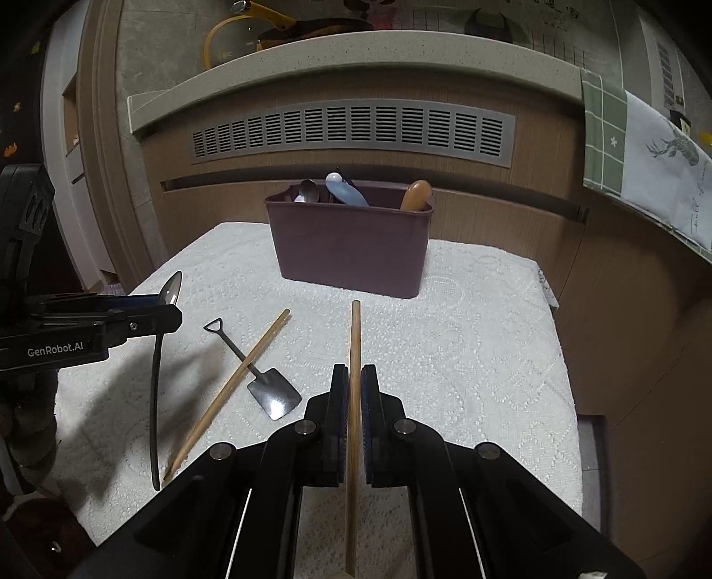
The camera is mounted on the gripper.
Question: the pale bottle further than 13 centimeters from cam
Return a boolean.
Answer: I don't see any pale bottle in this image.

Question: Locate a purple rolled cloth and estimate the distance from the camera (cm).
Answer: I don't see a purple rolled cloth.

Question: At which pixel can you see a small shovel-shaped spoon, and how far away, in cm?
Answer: x=268, y=387, 21.3 centimeters

